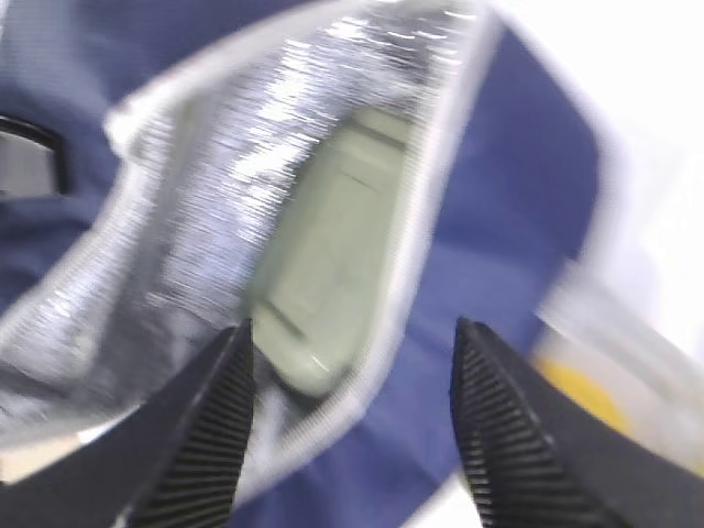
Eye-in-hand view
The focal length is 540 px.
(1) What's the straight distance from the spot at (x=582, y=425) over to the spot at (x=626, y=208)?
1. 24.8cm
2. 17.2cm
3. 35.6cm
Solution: 2
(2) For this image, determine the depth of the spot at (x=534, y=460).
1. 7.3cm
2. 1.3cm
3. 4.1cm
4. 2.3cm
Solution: 1
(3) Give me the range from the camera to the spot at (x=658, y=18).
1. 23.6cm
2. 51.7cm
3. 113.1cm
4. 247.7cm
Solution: 1
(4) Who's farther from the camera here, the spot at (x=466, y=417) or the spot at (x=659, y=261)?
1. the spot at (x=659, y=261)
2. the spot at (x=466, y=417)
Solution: 1
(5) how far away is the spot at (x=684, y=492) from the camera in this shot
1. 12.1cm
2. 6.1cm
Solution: 2
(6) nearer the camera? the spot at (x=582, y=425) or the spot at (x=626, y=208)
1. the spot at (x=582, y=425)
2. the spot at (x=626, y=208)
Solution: 1
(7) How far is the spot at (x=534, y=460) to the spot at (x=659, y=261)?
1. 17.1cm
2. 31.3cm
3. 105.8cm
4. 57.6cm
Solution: 1
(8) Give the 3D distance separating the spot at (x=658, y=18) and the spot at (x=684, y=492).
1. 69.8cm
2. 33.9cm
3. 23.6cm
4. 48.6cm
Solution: 3
